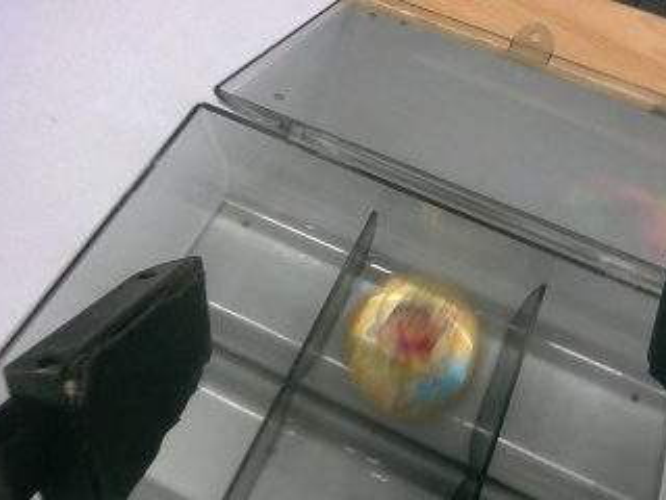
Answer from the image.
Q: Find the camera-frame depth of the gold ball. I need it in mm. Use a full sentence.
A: The camera is separated from the gold ball by 151 mm.
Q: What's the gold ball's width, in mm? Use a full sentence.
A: The gold ball measures 43 mm across.
